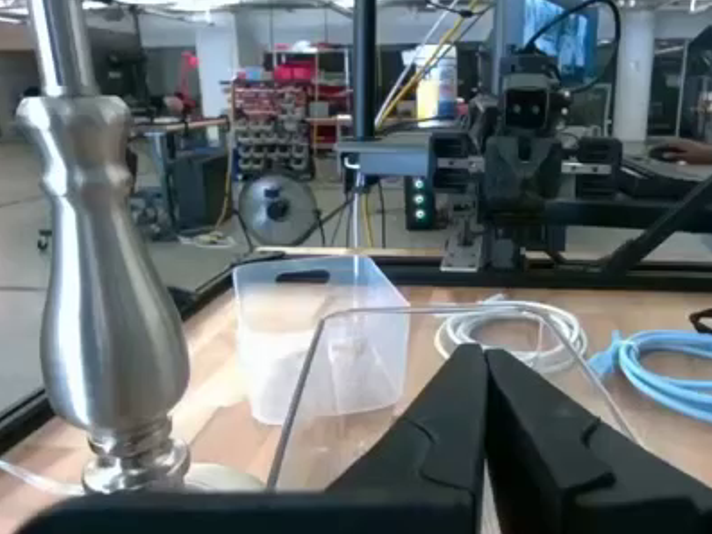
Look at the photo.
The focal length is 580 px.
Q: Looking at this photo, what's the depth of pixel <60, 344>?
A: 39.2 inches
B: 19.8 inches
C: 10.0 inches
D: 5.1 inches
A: C
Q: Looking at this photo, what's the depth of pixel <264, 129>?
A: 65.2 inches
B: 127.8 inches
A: B
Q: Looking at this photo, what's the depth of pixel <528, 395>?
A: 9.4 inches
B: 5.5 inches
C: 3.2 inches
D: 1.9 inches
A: C
